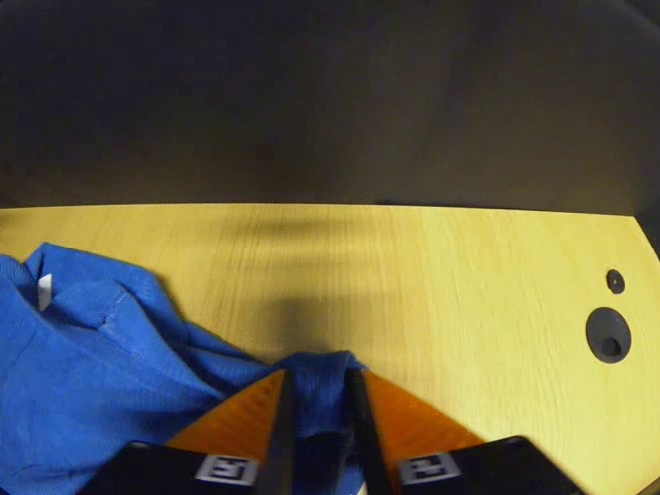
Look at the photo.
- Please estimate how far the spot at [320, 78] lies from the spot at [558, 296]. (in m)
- 0.227 m
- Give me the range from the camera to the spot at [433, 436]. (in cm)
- 8.1 cm
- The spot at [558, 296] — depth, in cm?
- 19.1 cm
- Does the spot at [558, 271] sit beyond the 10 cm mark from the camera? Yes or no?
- Yes
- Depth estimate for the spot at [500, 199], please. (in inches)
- 9.0 in
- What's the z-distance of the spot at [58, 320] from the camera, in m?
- 0.157 m
